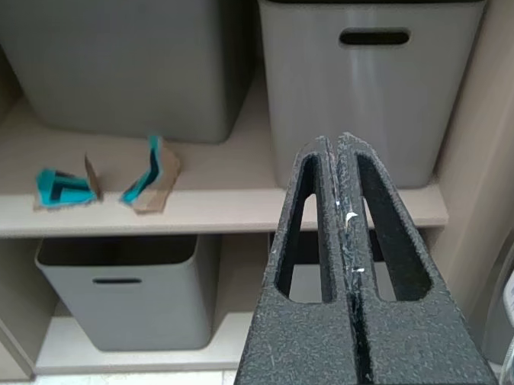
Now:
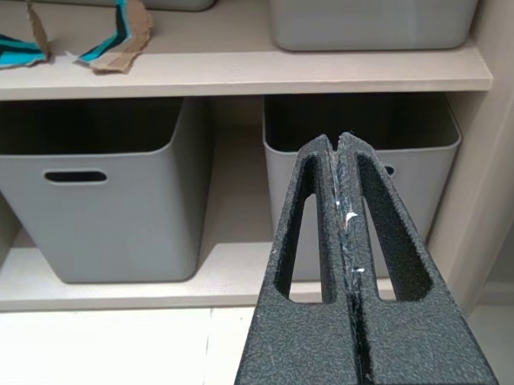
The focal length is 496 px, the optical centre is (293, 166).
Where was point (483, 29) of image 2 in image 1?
[444, 171]
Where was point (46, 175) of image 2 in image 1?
[94, 280]
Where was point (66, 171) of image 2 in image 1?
[110, 278]
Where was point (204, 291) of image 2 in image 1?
[217, 358]
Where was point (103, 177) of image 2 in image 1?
[139, 281]
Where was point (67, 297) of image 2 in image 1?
[102, 364]
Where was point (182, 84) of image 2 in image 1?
[206, 223]
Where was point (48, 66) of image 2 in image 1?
[99, 205]
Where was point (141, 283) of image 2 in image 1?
[164, 350]
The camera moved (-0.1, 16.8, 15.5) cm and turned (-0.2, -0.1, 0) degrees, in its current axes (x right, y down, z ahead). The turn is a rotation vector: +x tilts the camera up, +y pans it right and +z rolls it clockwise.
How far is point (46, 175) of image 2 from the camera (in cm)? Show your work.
Match in image 1: (94, 280)
Lens distortion: small
With the camera's turn undone = (94, 280) rotated by (0.2, 0.1, 0) degrees = (95, 278)
Parallax in y = 278 - 175 = 103 px
Pixels from centre = 278 - 166 = 112 px
Depth = (focal length × move down - pixels from centre × move ahead) / parallax = (496 × 16.8 - 112 × 15.5) / 103 = (8332.8 - 1736) / 103 = 6596.8 / 103 = 64.0 cm
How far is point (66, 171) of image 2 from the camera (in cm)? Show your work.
Match in image 1: (110, 278)
Lens distortion: small
With the camera's turn undone = (110, 278) rotated by (0.2, 0.1, 0) degrees = (111, 276)
Parallax in y = 276 - 171 = 105 px
Pixels from centre = 276 - 166 = 110 px
Depth = (focal length × move down - pixels from centre × move ahead) / parallax = (496 × 16.8 - 110 × 15.5) / 105 = (8332.8 - 1705) / 105 = 6627.8 / 105 = 63.1 cm
